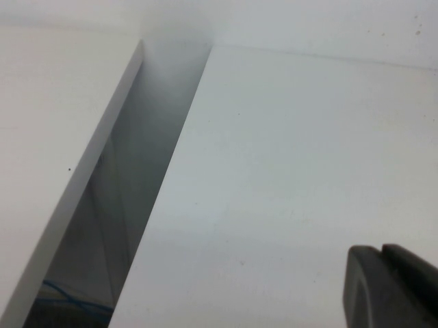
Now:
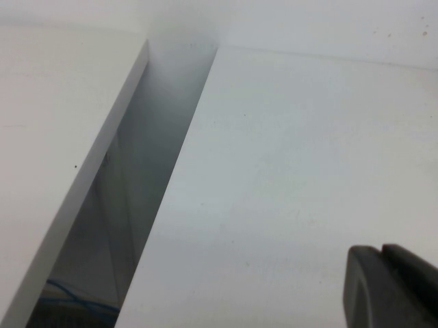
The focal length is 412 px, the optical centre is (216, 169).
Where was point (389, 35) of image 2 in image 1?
[384, 34]
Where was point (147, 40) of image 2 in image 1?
[141, 39]
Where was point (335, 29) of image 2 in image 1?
[329, 29]
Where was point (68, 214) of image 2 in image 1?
[61, 215]
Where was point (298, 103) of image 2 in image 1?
[292, 103]
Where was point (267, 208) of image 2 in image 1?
[261, 208]
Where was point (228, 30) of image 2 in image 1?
[222, 29]
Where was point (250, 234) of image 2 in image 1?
[245, 235]
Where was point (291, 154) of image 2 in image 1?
[285, 153]
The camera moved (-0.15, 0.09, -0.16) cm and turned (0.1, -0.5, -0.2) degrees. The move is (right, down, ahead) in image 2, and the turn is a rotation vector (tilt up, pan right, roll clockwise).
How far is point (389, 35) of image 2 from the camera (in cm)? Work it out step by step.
Match in image 1: (384, 34)
Lens distortion: small
Corrected for the turn = (384, 34) rotated by (-0.1, 0.5, 0.2) degrees = (389, 35)
Parallax in x = 389 − 389 = 0 px, too small to triangulate
Depth by eye ≈ 51.0 cm
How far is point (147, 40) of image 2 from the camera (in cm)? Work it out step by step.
Match in image 1: (141, 39)
Lens distortion: small
Corrected for the turn = (141, 39) rotated by (-0.1, 0.5, 0.2) degrees = (145, 40)
Parallax in x = 145 − 147 = -2 px, too small to triangulate
Depth by eye ≈ 57.0 cm
